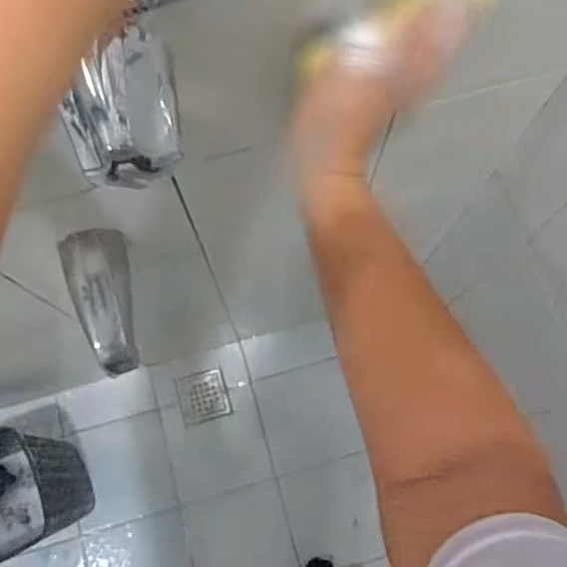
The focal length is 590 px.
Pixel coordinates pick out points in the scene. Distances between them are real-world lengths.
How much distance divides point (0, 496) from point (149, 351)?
0.40 meters

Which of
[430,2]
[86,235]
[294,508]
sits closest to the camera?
[430,2]

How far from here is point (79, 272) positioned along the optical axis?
1.884 feet

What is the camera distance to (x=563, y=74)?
554mm

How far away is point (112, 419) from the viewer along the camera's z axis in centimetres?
125.4

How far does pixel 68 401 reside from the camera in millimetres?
1267

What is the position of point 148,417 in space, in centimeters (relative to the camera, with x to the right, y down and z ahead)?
(-28.7, 28.5, 125.1)

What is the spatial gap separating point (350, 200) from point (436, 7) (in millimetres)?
126

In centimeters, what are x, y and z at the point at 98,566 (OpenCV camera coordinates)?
(-36.4, 55.7, 115.9)

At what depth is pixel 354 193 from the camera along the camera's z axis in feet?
1.24

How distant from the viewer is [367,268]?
37.1 cm

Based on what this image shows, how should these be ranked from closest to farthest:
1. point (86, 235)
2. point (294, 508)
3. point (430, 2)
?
point (430, 2)
point (86, 235)
point (294, 508)

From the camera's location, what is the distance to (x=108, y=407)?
126.5 centimetres

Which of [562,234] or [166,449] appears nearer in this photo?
[562,234]

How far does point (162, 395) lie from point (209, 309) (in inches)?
8.37

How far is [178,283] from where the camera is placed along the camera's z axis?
1303 millimetres

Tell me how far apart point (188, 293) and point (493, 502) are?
1.06m

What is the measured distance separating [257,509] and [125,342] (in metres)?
0.77

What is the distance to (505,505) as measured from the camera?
305 millimetres

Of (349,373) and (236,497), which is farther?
(236,497)

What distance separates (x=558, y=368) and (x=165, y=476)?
32.68 inches

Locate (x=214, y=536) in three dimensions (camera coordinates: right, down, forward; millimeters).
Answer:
(-140, 511, 1190)
